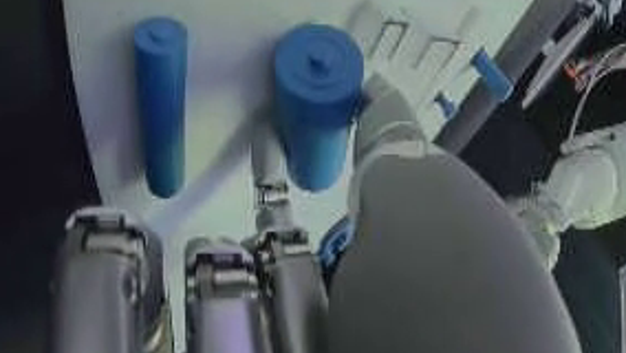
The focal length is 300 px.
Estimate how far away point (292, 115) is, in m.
0.108
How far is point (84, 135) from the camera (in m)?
0.073
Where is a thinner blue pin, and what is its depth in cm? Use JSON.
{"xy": [157, 98], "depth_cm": 6.7}
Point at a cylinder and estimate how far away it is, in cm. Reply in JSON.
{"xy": [318, 98], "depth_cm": 10.0}
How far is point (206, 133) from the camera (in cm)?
11.1
